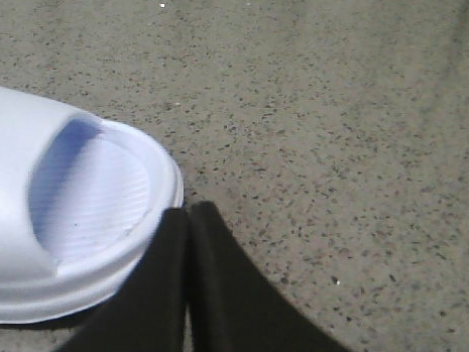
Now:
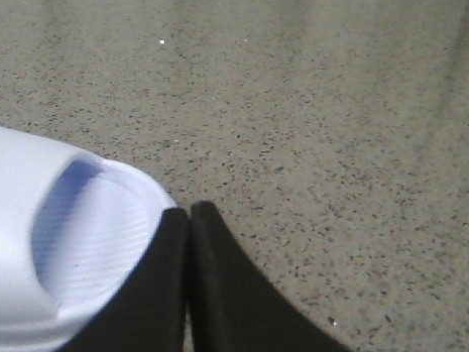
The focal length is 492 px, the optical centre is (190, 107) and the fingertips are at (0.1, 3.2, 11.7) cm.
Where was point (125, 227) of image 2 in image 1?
[125, 187]
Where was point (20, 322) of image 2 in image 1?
[18, 279]
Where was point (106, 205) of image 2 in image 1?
[106, 165]
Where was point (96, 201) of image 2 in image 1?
[95, 161]
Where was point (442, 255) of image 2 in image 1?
[448, 216]
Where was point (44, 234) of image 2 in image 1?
[42, 194]
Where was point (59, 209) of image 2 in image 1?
[57, 169]
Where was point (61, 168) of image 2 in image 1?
[58, 128]
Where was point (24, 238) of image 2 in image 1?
[21, 197]
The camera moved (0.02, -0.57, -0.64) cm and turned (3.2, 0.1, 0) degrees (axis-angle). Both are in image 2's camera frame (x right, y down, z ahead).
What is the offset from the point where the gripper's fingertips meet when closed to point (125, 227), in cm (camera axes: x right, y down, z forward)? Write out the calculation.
Same point in image 1: (125, 187)
Lens distortion: small
Without the rotation = (125, 187) rotated by (-3.2, -0.1, 0) degrees = (123, 216)
Parallax in y = 216 - 227 = -11 px
Pixels from centre = 216 - 107 = 109 px
Depth = (focal length × move down - pixels from centre × move ahead) / parallax = (492 × (-0.57) - 109 × (-0.64)) / (-11) = (-280.44 - (-69.76)) / (-11) = -210.68 / (-11) = 19.2 cm
Right of the camera = (x - centre x) × depth / focal length = (125 - 190) × 19.2 / 492 = -2.5 cm
Down from the camera = (y - centre y) × depth / focal length = (227 - 107) × 19.2 / 492 = 4.7 cm
Offset = (right, down, depth) - fingertips = (-2.5, 4.7, 19.2) - (0.1, 3.2, 11.7) = (-2.6, 1.5, 7.5) cm
Between the fingers? no
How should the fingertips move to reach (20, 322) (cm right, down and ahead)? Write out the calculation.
Same point in image 1: (18, 279)
Lens distortion: small, but the point shifts too little to triangulate reliably
Depth ≈ 15.4 cm
Right of the camera = (x - centre x) × depth / focal length = (20 - 190) × 15.4 / 492 = -5.3 cm
Down from the camera = (y - centre y) × depth / focal length = (322 - 107) × 15.4 / 492 = 6.7 cm
Offset = (right, down, depth) - fingertips = (-5.3, 6.7, 15.4) - (0.1, 3.2, 11.7) = (-5.4, 3.5, 3.7) cm
Between the fingers? no
